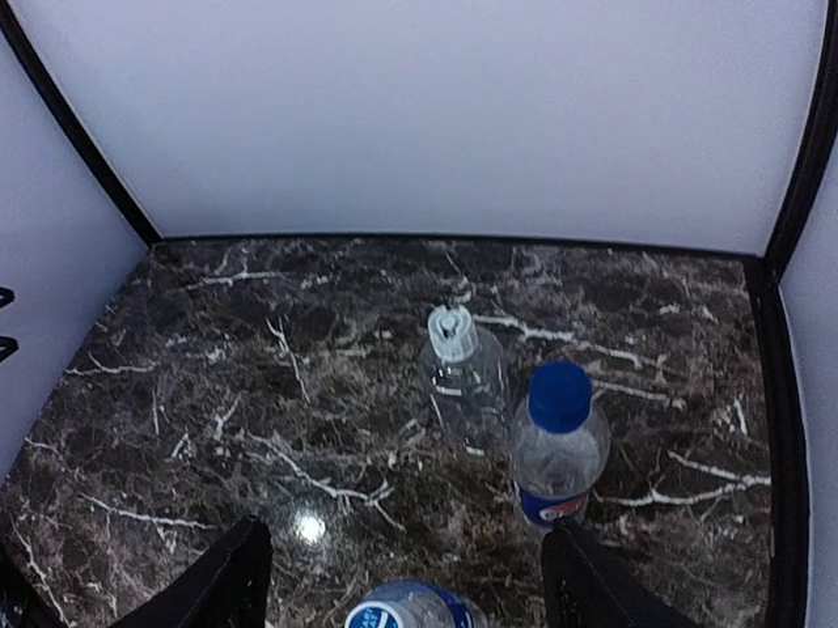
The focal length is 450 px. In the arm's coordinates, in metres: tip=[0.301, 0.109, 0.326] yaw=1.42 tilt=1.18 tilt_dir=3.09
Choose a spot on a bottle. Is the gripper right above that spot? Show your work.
Bottle: at (559, 438)
Spot straight below the gripper: (499, 611)
Error right in the image ~ 0.051 m
Error up in the image ~ 0.070 m
Image right, in the arm's axes = (cos(yaw), sin(yaw)) = (cos(1.42), sin(1.42)) = (0.150, 0.989)
Image up, in the arm's axes = (-sin(yaw), cos(yaw)) = (-0.989, 0.150)
Move = error right * image right + error up * image up = 0.051 * (0.150, 0.989) + 0.070 * (-0.989, 0.150) = (-0.062, 0.061) m
Goal = tip + move = (0.301, 0.109) + (-0.062, 0.061) = (0.239, 0.170) m
Distance to move = sqrt((-0.062)**2 + 0.061**2) = 0.087 m
Lined up (within 0.02 m)? 0.087 >= 0.02, so no
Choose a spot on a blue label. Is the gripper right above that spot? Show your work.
Blue label: at (542, 510)
Spot straight below the gripper: (499, 611)
Error right in the image ~ 0.041 m
Error up in the image ~ 0.060 m
Image right, in the arm's axes = (cos(yaw), sin(yaw)) = (cos(1.42), sin(1.42)) = (0.150, 0.989)
Image up, in the arm's axes = (-sin(yaw), cos(yaw)) = (-0.989, 0.150)
Move = error right * image right + error up * image up = 0.041 * (0.150, 0.989) + 0.060 * (-0.989, 0.150) = (-0.053, 0.050) m
Goal = tip + move = (0.301, 0.109) + (-0.053, 0.050) = (0.248, 0.159) m
Distance to move = sqrt((-0.053)**2 + 0.050**2) = 0.073 m
Lined up (within 0.02 m)? 0.073 >= 0.02, so no
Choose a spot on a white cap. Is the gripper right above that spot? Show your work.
White cap: at (452, 327)
Spot straight below the gripper: (499, 611)
Error right in the image ~ -0.002 m
Error up in the image ~ 0.171 m
Image right, in the arm's axes = (cos(yaw), sin(yaw)) = (cos(1.42), sin(1.42)) = (0.150, 0.989)
Image up, in the arm's axes = (-sin(yaw), cos(yaw)) = (-0.989, 0.150)
Move = error right * image right + error up * image up = -0.002 * (0.150, 0.989) + 0.171 * (-0.989, 0.150) = (-0.169, 0.024) m
Goal = tip + move = (0.301, 0.109) + (-0.169, 0.024) = (0.132, 0.133) m
Distance to move = sqrt((-0.169)**2 + 0.024**2) = 0.171 m
Lined up (within 0.02 m)? 0.171 >= 0.02, so no
